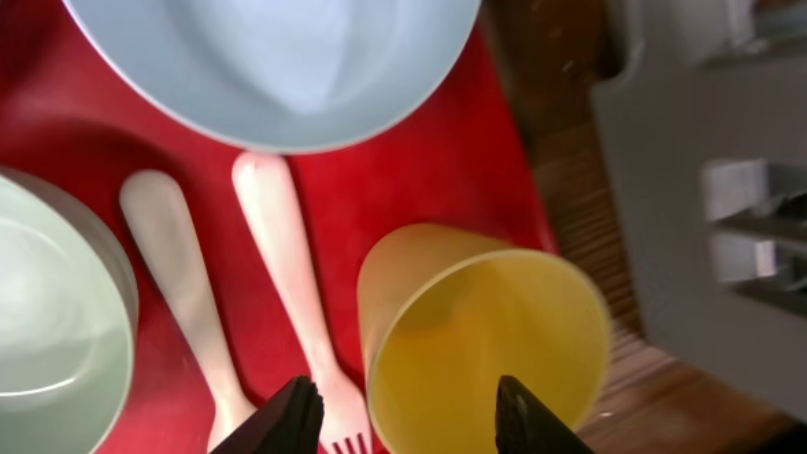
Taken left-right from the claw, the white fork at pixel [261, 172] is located 0.06 m to the left.
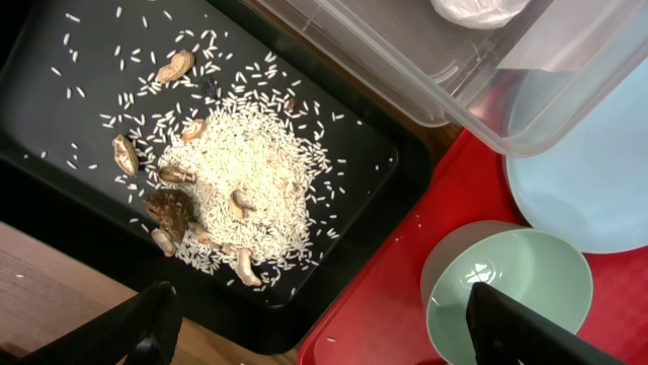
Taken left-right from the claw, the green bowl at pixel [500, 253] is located 0.14 m to the right.
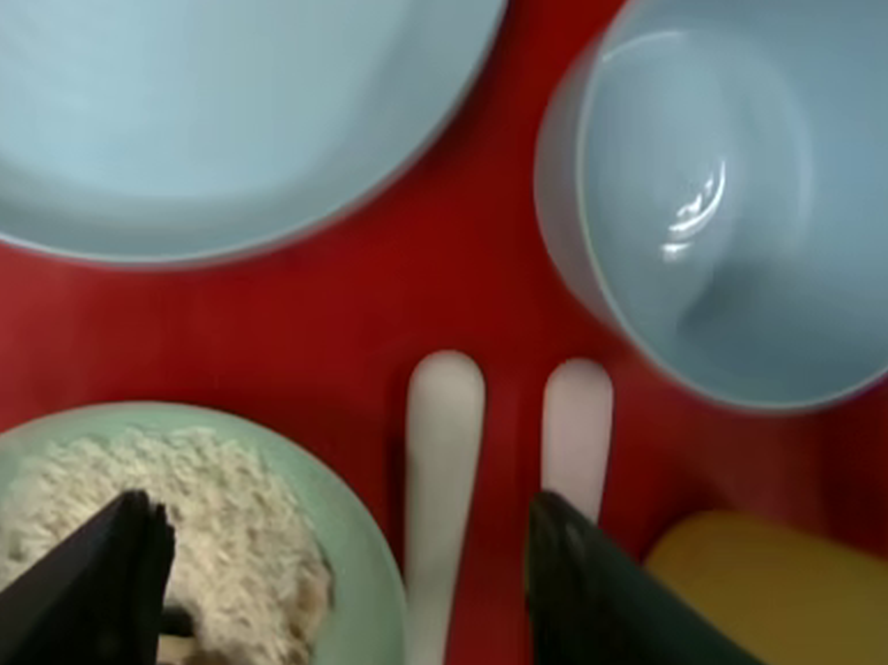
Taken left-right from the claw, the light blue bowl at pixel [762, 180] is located 0.13 m to the right.
